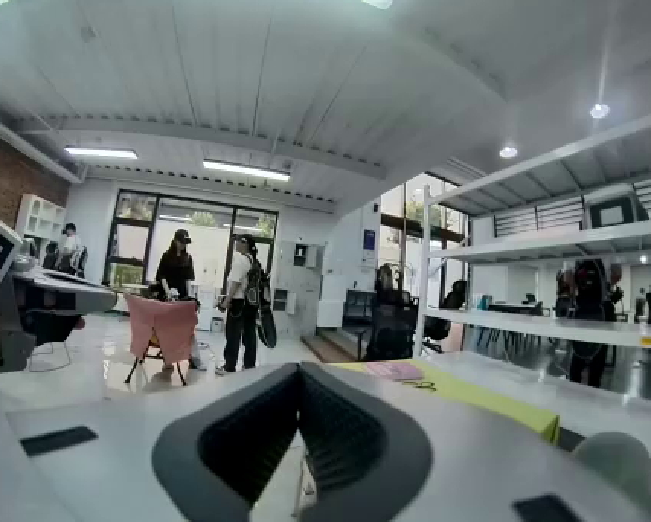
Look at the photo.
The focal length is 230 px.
- depth offset the surface at (285, 191) relative to the surface at (438, 107): 8.6 ft
- depth offset the surface at (458, 109) relative to the surface at (377, 52): 1.5 ft
- depth offset the surface at (331, 306) relative to the surface at (493, 368): 9.9 ft
